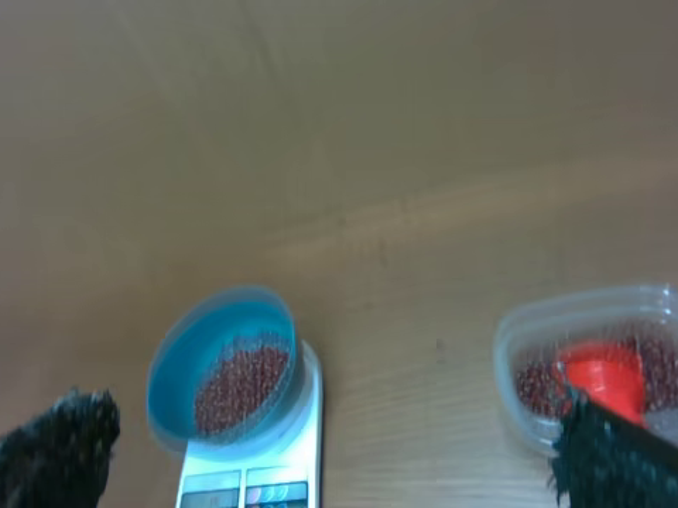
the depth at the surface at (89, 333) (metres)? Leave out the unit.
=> 0.726
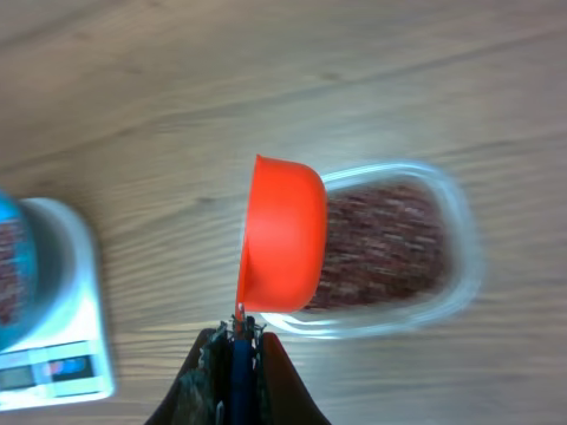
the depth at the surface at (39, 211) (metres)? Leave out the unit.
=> 0.357
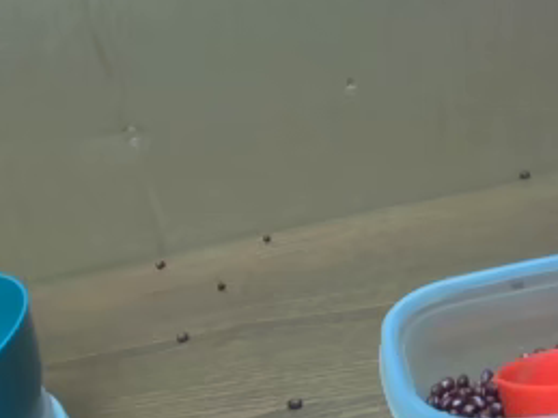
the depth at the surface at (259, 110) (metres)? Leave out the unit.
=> 0.595
